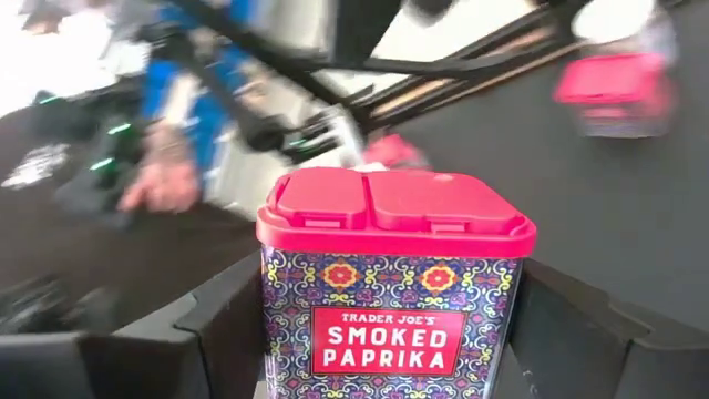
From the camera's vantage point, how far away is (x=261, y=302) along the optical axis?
0.279 ft

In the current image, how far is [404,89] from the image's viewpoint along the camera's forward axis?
0.66 metres

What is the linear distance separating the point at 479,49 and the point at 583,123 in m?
0.23

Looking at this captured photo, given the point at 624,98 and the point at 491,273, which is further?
the point at 624,98

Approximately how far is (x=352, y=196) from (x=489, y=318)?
0.04 meters

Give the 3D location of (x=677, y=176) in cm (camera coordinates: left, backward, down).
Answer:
(-30.6, -34.0, -2.3)

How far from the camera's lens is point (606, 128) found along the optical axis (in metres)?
0.38

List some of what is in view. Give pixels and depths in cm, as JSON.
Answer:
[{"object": "pink-lidded smoked paprika tin", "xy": [393, 278], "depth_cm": 8.1}]

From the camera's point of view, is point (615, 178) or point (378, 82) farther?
point (378, 82)

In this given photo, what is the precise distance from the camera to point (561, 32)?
1.484 feet

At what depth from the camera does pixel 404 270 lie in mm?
80

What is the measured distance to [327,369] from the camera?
0.290ft

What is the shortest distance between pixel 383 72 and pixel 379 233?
0.51 m

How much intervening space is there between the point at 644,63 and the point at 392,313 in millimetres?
379

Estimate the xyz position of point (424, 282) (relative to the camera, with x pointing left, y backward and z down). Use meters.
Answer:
(-0.015, -0.081, 0.018)

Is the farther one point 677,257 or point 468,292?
point 677,257

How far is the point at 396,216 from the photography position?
0.08 metres

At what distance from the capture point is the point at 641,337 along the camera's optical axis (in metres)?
0.06
